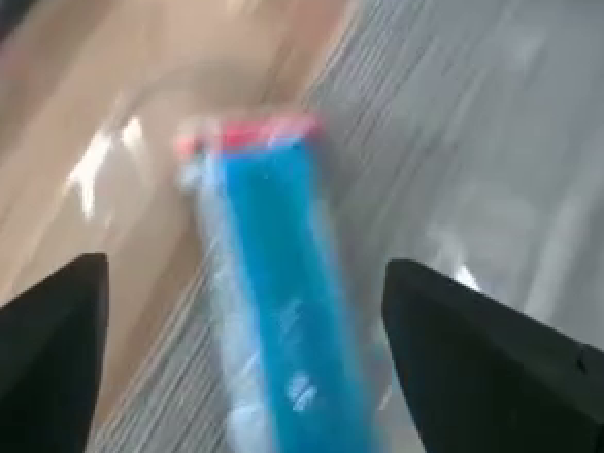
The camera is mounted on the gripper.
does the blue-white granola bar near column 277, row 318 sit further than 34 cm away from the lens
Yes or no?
No
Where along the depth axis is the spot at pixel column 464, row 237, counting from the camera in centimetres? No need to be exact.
I'd estimate 19 cm.
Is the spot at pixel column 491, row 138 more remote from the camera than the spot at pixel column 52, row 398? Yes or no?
Yes
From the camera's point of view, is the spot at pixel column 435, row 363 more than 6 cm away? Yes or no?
Yes
